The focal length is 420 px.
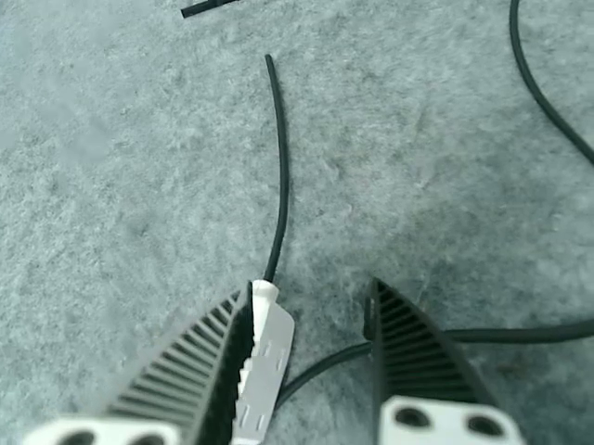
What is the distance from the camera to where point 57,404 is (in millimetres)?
201

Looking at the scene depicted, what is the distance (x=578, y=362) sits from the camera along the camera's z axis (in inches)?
5.71

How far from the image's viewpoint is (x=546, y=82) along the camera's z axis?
178 mm

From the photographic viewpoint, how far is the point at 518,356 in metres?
0.149

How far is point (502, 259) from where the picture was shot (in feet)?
0.528

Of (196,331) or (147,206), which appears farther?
(147,206)

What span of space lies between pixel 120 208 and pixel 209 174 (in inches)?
2.08

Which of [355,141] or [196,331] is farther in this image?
[355,141]

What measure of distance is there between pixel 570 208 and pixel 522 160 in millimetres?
25

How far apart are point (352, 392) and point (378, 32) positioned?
16.7 centimetres

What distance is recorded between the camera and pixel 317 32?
0.223m

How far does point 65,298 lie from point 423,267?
178 millimetres

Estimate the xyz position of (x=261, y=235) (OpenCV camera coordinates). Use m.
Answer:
(-0.013, 0.007, 0.197)

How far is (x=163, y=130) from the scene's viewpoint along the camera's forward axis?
23.5 centimetres

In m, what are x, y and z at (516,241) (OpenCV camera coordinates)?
(0.087, 0.008, 0.161)

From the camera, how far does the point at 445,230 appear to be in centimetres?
16.9

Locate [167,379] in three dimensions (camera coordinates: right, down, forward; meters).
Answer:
(-0.026, 0.034, 0.089)

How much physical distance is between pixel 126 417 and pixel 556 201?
162 mm

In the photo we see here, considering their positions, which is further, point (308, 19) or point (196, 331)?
point (308, 19)

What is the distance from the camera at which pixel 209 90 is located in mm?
234

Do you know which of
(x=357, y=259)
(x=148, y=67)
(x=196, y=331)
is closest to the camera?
(x=196, y=331)

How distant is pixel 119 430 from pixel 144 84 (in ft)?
0.714

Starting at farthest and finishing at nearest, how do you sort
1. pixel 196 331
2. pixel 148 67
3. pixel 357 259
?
pixel 148 67 → pixel 357 259 → pixel 196 331
